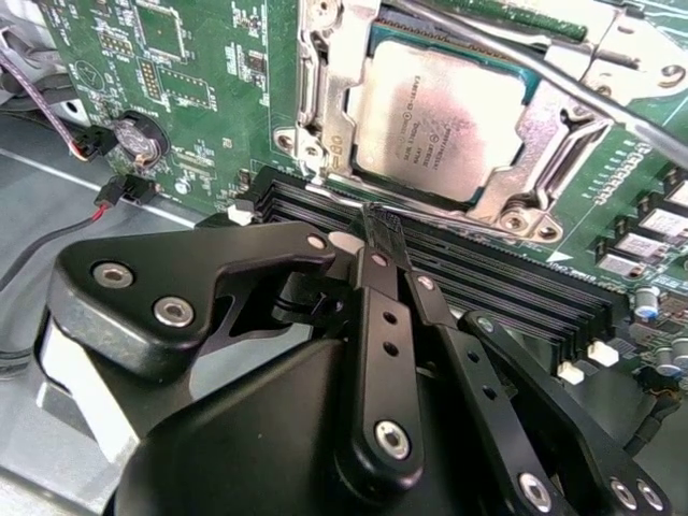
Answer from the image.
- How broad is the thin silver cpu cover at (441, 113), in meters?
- 0.044 m
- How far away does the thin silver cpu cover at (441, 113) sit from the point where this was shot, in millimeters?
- 114 mm
